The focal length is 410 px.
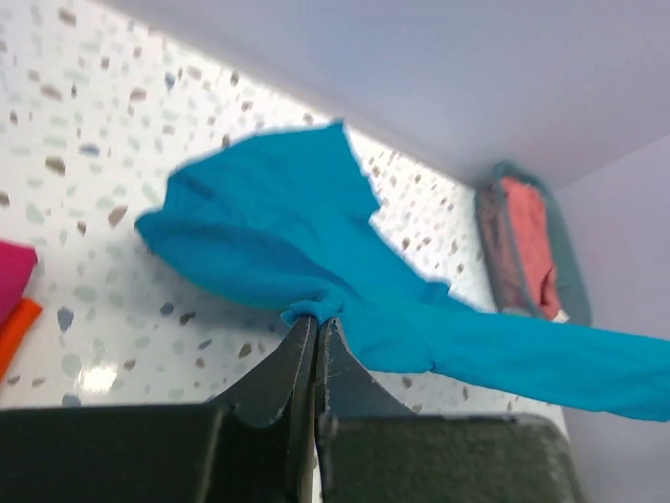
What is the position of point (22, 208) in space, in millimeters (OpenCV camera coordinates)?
(-297, -44, 375)

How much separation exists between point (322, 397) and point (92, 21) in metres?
0.597

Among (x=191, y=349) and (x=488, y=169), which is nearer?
(x=191, y=349)

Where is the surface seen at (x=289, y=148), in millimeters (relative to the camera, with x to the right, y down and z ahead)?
(-76, -155, 595)

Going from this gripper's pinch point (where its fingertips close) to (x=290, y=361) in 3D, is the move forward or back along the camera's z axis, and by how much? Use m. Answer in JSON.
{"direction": "back", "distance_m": 0.050}

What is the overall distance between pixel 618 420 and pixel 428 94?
695 mm

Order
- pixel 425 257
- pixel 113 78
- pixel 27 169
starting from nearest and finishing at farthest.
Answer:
pixel 27 169 → pixel 113 78 → pixel 425 257

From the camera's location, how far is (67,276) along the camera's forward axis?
0.377 meters

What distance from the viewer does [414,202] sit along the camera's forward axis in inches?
29.59

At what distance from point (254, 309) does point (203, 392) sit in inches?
4.27

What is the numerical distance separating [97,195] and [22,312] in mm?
142

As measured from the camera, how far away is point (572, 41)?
2.008 feet

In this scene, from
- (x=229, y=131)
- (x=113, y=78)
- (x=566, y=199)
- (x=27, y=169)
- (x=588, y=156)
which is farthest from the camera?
(x=566, y=199)

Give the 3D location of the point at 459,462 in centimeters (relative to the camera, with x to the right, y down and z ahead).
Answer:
(0.9, 1.6, 3.1)

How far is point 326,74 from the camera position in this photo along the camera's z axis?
2.132ft

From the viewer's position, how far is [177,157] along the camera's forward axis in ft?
1.617

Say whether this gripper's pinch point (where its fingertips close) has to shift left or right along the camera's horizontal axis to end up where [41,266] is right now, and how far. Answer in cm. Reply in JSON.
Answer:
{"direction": "left", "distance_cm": 26.5}

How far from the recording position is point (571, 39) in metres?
0.608

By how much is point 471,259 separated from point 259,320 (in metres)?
0.479

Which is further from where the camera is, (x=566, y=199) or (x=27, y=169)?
(x=566, y=199)

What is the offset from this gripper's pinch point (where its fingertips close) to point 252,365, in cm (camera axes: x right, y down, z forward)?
(-9.1, 9.8, 30.6)

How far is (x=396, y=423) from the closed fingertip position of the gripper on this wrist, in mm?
116

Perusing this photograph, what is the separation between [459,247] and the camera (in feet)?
2.581

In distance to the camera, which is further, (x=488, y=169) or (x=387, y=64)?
(x=488, y=169)

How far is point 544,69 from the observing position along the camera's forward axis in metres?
0.656

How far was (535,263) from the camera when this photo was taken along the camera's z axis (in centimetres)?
82.6

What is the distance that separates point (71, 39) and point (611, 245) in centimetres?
98.5
